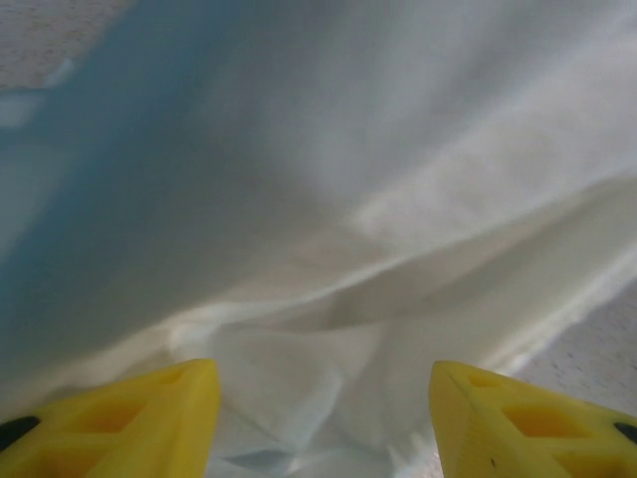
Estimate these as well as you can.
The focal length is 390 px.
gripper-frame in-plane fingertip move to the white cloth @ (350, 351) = 15 millimetres to the right / 84 millimetres down.
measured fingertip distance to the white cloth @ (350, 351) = 131 millimetres.
